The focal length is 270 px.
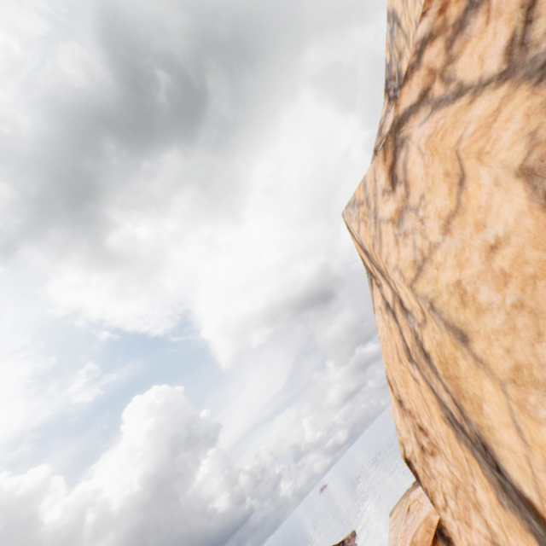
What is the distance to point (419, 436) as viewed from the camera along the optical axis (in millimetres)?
5691

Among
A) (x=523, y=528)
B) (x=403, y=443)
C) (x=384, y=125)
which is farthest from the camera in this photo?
(x=403, y=443)

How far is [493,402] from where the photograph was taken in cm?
218

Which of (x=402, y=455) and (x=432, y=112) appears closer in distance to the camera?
(x=432, y=112)

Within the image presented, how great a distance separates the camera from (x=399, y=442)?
7.24 m

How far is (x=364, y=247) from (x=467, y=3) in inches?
130

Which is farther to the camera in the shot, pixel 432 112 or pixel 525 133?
pixel 432 112

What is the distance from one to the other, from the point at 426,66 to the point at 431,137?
0.70 meters

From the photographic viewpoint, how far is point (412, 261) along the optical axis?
9.75 ft

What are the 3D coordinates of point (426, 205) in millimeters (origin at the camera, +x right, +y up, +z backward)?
(1434, 632, -2543)

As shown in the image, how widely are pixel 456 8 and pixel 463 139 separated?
104cm

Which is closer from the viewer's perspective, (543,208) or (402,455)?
(543,208)

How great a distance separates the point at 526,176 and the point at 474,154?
1.44ft

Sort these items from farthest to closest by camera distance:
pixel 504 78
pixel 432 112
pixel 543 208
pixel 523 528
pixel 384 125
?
pixel 384 125
pixel 523 528
pixel 432 112
pixel 504 78
pixel 543 208

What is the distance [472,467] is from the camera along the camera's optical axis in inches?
132

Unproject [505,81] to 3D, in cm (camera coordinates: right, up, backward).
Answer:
(149, 123, -175)

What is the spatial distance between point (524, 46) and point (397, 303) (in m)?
3.30

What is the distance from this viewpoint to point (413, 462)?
646cm

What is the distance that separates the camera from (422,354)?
11.5 ft

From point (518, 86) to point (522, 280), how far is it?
1.17 meters

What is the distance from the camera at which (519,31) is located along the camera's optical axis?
1.67 metres

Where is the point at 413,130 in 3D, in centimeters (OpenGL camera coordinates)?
(134, 136, -261)

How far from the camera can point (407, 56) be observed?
15.8ft
